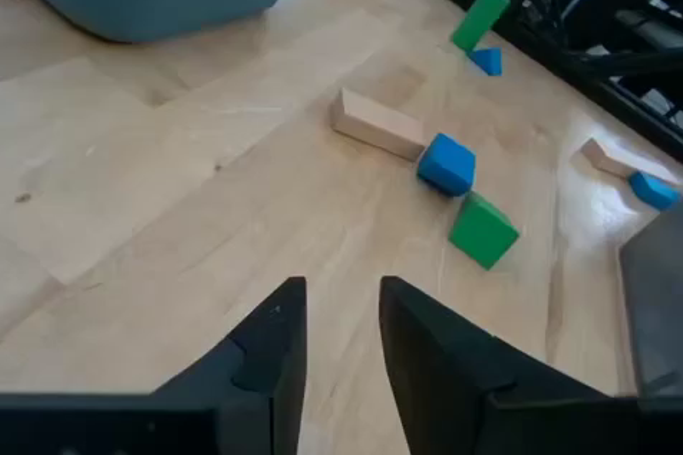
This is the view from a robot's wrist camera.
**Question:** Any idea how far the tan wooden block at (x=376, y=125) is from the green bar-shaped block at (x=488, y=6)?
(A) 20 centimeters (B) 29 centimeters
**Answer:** (B) 29 centimeters

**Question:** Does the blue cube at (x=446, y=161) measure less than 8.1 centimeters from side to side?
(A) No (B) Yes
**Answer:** (B) Yes

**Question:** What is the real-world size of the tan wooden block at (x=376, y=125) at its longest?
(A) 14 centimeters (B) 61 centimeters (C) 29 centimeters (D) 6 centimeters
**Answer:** (D) 6 centimeters

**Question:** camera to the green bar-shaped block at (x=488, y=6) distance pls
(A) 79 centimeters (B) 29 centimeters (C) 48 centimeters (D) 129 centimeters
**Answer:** (C) 48 centimeters

